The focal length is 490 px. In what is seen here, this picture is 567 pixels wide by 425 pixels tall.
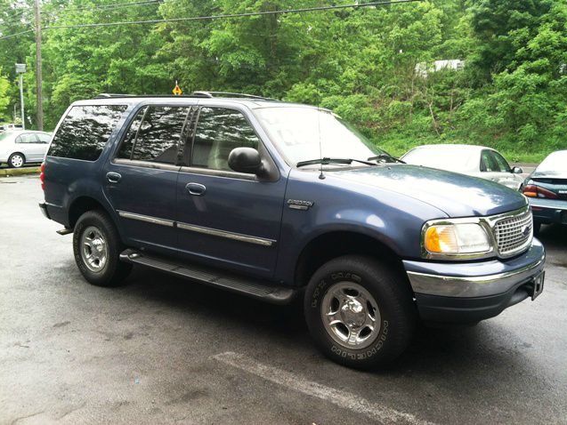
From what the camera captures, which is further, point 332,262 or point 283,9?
point 283,9

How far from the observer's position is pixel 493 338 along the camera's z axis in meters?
4.05

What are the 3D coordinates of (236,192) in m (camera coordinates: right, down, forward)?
(-0.38, -0.16, 3.96)

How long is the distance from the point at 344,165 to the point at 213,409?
2119 millimetres

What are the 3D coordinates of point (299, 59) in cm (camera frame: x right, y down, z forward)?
(93, -894, 2831)

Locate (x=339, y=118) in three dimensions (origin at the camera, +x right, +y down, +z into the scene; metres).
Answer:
(0.58, -0.96, 4.99)

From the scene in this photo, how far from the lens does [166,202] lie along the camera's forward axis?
4.45 m

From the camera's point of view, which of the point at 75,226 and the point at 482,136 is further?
the point at 482,136

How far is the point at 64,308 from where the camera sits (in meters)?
4.60

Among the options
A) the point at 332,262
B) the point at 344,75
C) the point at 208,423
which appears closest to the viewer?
the point at 208,423

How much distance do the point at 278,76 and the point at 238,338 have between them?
1017 inches

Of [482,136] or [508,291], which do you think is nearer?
[508,291]

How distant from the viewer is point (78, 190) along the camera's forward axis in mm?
5221

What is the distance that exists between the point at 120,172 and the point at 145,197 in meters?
0.45

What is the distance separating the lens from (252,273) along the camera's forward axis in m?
3.97

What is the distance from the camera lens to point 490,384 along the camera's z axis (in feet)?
10.8

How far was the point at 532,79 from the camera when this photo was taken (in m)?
21.8

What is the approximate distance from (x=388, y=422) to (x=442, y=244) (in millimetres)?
1132

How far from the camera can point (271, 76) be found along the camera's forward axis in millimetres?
28641

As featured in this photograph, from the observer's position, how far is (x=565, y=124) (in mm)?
20848

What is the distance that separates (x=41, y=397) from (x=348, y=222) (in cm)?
227

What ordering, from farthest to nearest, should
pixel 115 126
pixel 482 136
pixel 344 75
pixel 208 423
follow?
1. pixel 344 75
2. pixel 482 136
3. pixel 115 126
4. pixel 208 423

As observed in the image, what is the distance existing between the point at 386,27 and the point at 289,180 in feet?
95.7
